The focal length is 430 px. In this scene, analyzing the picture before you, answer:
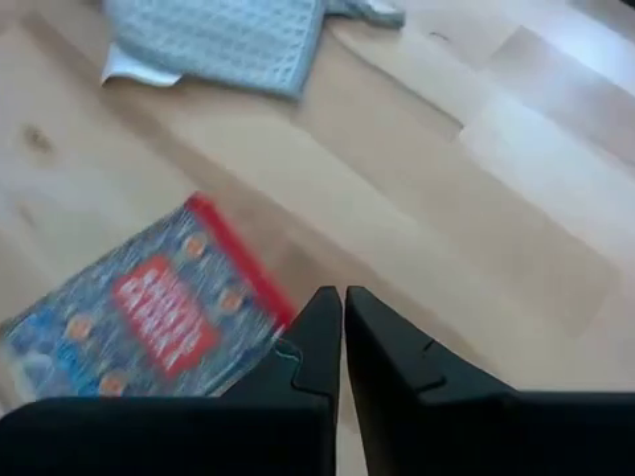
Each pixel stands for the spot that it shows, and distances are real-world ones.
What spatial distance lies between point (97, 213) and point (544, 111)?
0.751 ft

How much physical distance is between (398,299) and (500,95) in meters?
0.124

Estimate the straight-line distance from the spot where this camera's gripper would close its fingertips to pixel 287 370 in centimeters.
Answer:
4.7

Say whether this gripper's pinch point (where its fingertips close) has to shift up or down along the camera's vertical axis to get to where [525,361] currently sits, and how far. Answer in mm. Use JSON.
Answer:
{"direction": "down", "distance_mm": 34}

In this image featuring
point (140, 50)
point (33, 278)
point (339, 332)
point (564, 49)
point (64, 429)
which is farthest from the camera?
point (564, 49)

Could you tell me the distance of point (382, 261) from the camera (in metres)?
0.194

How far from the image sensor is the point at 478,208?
0.670ft

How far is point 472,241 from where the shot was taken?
0.199 metres

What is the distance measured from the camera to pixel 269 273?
191 millimetres

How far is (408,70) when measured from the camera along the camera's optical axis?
8.99 inches

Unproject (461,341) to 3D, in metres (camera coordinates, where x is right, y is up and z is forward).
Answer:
(0.061, -0.044, 0.184)

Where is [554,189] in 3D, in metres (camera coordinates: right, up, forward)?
(0.115, 0.023, 0.209)

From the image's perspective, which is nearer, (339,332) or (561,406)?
(561,406)

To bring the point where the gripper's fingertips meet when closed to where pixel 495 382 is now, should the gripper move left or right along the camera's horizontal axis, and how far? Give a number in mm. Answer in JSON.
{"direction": "right", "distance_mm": 17}

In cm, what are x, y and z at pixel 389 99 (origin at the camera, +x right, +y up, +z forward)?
(3.7, 7.2, 22.2)

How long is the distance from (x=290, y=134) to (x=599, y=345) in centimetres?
17.0

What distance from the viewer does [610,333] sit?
187mm

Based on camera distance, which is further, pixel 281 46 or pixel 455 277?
pixel 281 46

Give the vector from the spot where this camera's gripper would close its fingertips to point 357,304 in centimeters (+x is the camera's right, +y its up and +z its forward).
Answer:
(0.0, 0.4, -1.8)

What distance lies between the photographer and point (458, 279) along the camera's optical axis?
0.193m

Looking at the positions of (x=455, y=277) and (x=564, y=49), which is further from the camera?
(x=564, y=49)

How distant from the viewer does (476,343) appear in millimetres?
184

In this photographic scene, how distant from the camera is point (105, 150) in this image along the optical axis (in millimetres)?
208

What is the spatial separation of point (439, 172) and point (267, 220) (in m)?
0.087

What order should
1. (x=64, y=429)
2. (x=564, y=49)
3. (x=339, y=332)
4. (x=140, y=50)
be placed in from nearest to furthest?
(x=64, y=429), (x=339, y=332), (x=140, y=50), (x=564, y=49)

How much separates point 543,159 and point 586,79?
5.9 cm

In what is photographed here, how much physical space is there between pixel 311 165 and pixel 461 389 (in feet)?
0.528
